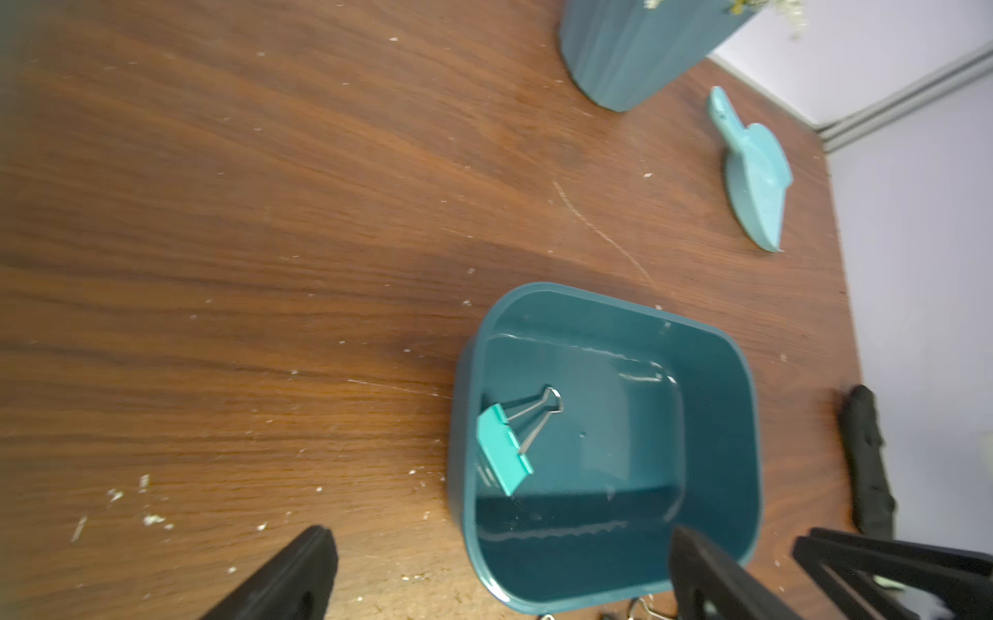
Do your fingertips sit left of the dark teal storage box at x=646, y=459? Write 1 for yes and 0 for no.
1
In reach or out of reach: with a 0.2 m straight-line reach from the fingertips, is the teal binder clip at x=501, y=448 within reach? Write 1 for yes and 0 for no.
1
